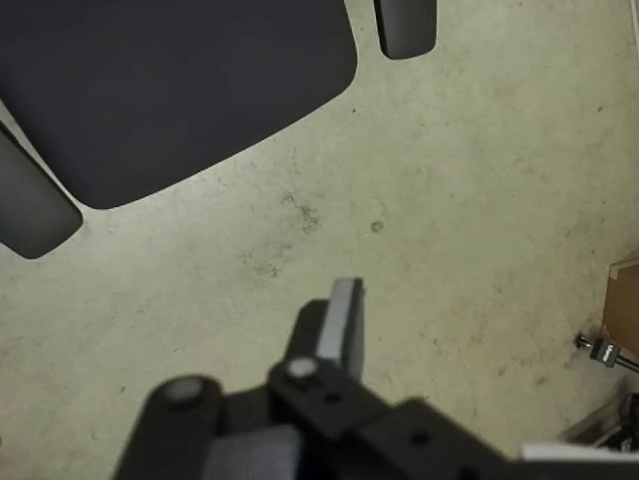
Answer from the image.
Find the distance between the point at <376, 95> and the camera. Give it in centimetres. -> approximately 169.8 centimetres
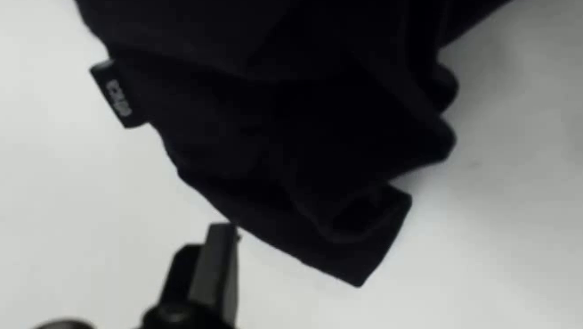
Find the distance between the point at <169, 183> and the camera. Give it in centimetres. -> approximately 23.3 centimetres
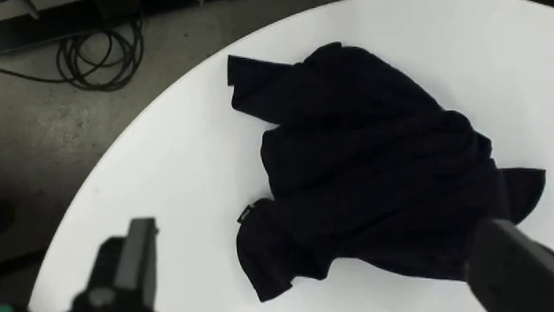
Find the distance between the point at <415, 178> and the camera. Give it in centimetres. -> approximately 53.5 centimetres
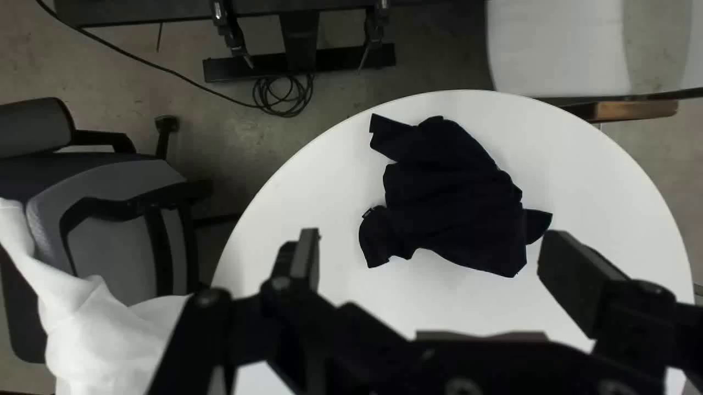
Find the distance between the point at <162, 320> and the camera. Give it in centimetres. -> approximately 49.2 centimetres
